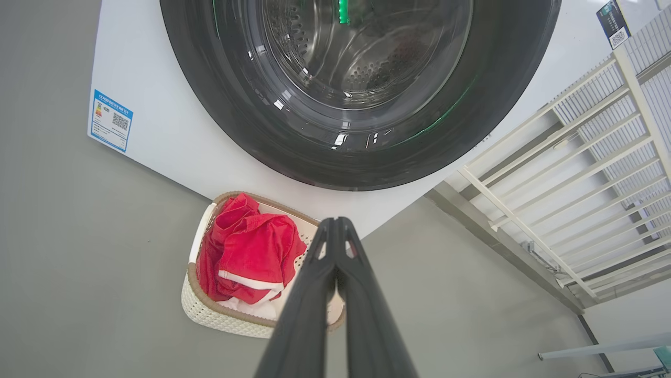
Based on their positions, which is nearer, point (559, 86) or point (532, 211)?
point (559, 86)

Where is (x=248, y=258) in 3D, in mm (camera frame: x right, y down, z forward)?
(-165, 100, 463)

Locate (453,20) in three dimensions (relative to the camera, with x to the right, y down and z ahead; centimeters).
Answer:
(15.7, -25.3, 34.0)

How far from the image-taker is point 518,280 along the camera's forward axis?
6.002ft

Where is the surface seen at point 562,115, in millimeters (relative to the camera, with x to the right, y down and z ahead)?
(1318, -525, 1450)

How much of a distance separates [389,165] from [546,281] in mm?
2211

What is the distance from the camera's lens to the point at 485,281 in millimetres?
1464

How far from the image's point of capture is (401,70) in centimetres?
40.9

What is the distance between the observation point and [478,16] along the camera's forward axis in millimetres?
324

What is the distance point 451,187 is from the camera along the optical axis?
75.61 inches

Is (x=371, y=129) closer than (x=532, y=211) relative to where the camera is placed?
Yes

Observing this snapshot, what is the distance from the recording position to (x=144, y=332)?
408 millimetres

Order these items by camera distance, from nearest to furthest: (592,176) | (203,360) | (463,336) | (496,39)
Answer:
(496,39), (203,360), (463,336), (592,176)

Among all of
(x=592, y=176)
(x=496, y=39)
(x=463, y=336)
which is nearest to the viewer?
(x=496, y=39)

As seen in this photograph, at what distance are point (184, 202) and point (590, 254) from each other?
9.311ft

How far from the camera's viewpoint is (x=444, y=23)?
346 millimetres

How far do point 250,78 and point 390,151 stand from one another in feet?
0.849

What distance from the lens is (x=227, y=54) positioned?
0.366m

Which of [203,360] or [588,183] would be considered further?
[588,183]

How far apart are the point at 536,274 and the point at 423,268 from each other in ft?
4.707

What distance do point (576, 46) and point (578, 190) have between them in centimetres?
192.7

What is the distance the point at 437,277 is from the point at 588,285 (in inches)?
72.70

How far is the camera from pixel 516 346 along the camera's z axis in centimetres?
121.9
